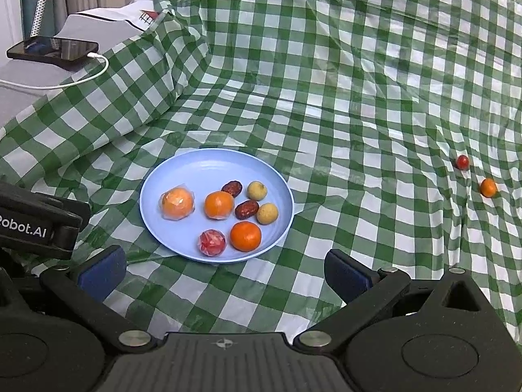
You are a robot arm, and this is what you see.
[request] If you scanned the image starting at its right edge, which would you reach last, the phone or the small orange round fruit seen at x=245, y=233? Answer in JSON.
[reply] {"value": "the phone"}
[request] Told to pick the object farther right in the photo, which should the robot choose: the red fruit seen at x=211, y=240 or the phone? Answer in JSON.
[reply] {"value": "the red fruit"}
